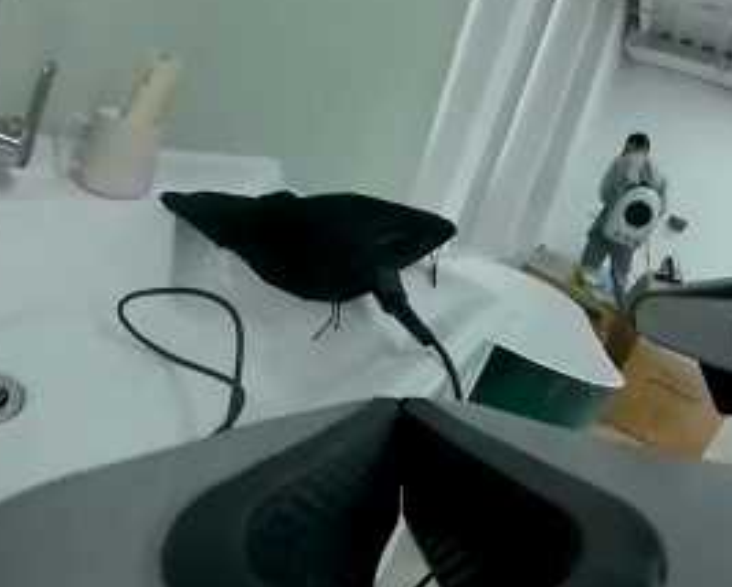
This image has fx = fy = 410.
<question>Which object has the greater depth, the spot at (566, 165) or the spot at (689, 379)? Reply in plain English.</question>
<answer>Given the spot at (566, 165) and the spot at (689, 379), the farther one from the lens is the spot at (566, 165).</answer>
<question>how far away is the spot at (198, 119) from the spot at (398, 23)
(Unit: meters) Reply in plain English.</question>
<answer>In the real scene, the spot at (398, 23) and the spot at (198, 119) are separated by 0.63 m, point to point.</answer>
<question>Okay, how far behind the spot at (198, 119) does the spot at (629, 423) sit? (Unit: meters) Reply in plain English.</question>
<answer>The depth of the spot at (629, 423) exceeds that of the spot at (198, 119) by 1.15 m.</answer>
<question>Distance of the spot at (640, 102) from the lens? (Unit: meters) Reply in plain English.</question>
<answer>As far as I can tell, the spot at (640, 102) is 3.20 m from the camera.</answer>
